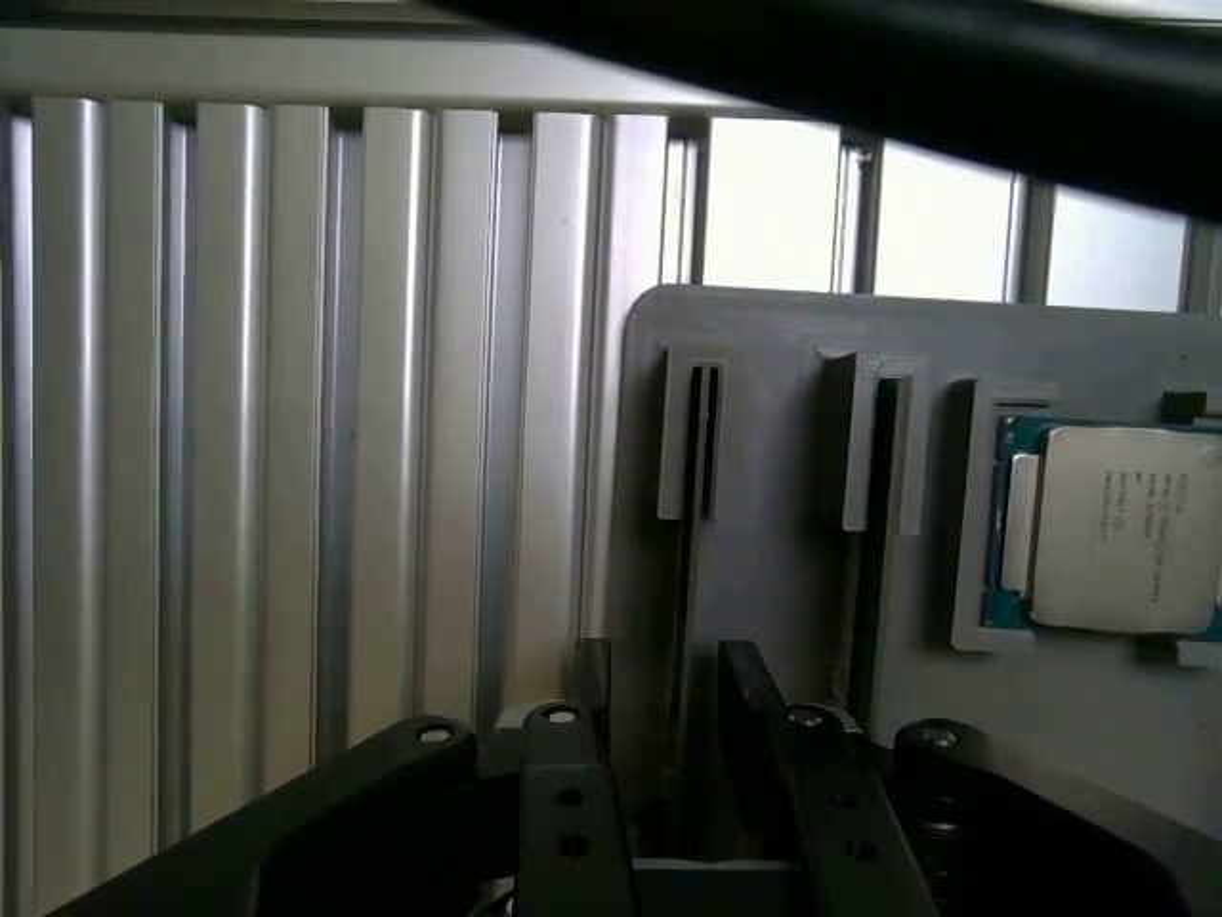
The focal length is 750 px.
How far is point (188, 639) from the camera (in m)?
0.18
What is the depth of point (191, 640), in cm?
18.1
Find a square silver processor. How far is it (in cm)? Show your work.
Position in the image: (1131, 495)
Endpoints: (1121, 630), (1139, 428)
Size in pixels = √((1139 − 1121)² + (630 − 428)²) = 203 px
Actual size ≈ 4.2 cm
Depth = focal length × actual size ÷ size in pixels = 750 × 4.2 ÷ 203 = 15.5 cm
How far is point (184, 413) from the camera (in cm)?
18.0
